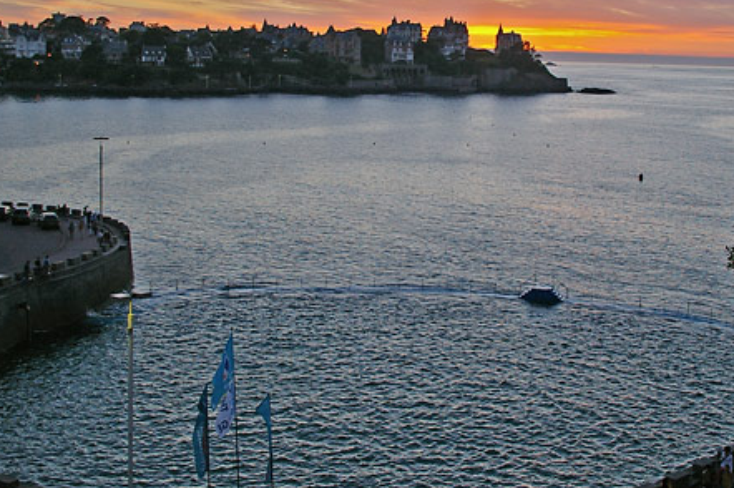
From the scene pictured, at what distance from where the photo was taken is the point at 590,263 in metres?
55.0

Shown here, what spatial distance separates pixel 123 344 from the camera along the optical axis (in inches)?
1548

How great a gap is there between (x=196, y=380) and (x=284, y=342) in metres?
5.47

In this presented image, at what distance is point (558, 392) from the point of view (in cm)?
3411

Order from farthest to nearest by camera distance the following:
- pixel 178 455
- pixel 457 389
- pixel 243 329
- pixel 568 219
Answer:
1. pixel 568 219
2. pixel 243 329
3. pixel 457 389
4. pixel 178 455

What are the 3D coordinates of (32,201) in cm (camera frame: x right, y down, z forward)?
(-2626, -340, 7510)

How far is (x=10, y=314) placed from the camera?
38280 mm

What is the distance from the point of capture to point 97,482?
2730cm

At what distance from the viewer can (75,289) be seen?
42095mm

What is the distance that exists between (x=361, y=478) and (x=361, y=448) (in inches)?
78.0

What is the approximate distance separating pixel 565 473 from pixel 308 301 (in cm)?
2066

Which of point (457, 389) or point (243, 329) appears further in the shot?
point (243, 329)

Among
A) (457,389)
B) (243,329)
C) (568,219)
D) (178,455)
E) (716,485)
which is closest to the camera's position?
(716,485)

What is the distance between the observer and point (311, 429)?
30.9m

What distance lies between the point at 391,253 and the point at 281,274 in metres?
8.35

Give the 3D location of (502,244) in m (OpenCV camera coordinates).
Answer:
(8.82, 0.06, 60.35)

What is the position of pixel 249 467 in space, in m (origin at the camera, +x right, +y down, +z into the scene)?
(-3.42, 6.55, 28.20)

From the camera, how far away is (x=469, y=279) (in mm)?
50699

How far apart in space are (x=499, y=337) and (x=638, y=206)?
3939cm

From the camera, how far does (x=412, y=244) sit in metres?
59.7

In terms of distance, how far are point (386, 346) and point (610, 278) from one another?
17724 mm

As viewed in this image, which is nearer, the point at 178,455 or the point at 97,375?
the point at 178,455

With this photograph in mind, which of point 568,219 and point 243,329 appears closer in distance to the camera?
point 243,329
